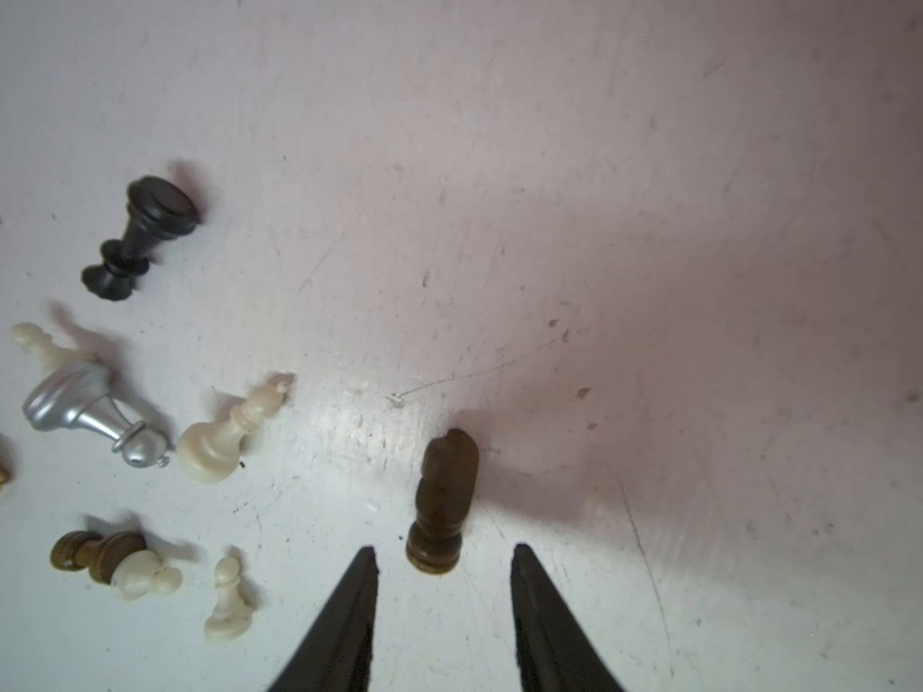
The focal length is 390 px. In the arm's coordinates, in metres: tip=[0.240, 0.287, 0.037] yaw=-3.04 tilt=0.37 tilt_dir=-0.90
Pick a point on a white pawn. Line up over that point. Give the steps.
White pawn: pixel (229, 621)
Spot straight below the gripper: (460, 527)
Offset right in the image: about -0.087 m
Offset up in the image: about -0.051 m
Image right, in the arm's axes = (cos(yaw), sin(yaw)) = (cos(-3.04), sin(-3.04)) = (-0.995, -0.101)
Image up, in the arm's axes = (-sin(yaw), cos(yaw)) = (0.101, -0.995)
Move = offset right * image right + offset up * image up = -0.087 * (-0.995, -0.101) + (-0.051) * (0.101, -0.995) = (0.081, 0.060) m
Target = tip + move = (0.240, 0.287) + (0.081, 0.060) = (0.321, 0.347) m
Distance to move = sqrt(0.081^2 + 0.060^2) = 0.101 m
Lined up before the move (within 0.02 m)? 0.101 >= 0.02, so no
